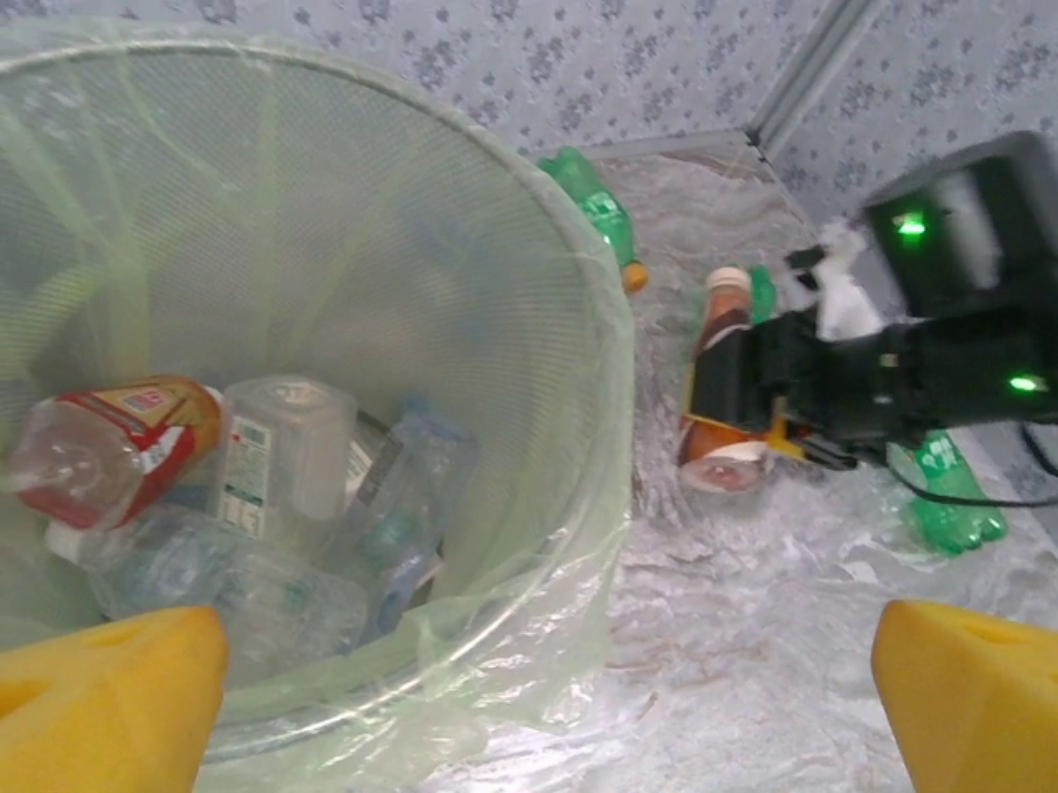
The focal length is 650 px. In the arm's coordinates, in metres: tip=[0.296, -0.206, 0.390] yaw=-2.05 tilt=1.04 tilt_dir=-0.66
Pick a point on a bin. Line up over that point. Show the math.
Bin: at (228, 207)
Going straight down, the gripper lands at: (447, 713)
Offset right in the image ~ -0.114 m
Offset up in the image ~ 0.227 m
Image right, in the arm's axes = (cos(yaw), sin(yaw)) = (cos(-2.05), sin(-2.05)) = (-0.461, -0.887)
Image up, in the arm's axes = (-sin(yaw), cos(yaw)) = (0.887, -0.461)
Move = offset right * image right + offset up * image up = -0.114 * (-0.461, -0.887) + 0.227 * (0.887, -0.461) = (0.254, -0.004) m
Target = tip + move = (0.296, -0.206) + (0.254, -0.004) = (0.550, -0.210) m
Length of the move = sqrt(0.254**2 + (-0.004)**2) = 0.254 m
Lined up before moving (within 0.02 m)? 0.254 >= 0.02, so no
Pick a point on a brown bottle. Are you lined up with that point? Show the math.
Brown bottle: at (721, 458)
Going straight down, the gripper lands at: (447, 713)
Offset right in the image ~ 0.179 m
Offset up in the image ~ 0.164 m
Image right, in the arm's axes = (cos(yaw), sin(yaw)) = (cos(-2.05), sin(-2.05)) = (-0.461, -0.887)
Image up, in the arm's axes = (-sin(yaw), cos(yaw)) = (0.887, -0.461)
Move = offset right * image right + offset up * image up = 0.179 * (-0.461, -0.887) + 0.164 * (0.887, -0.461) = (0.063, -0.234) m
Target = tip + move = (0.296, -0.206) + (0.063, -0.234) = (0.359, -0.440) m
Length of the move = sqrt(0.063**2 + (-0.234)**2) = 0.242 m
Lined up (within 0.02 m)? 0.242 >= 0.02, so no
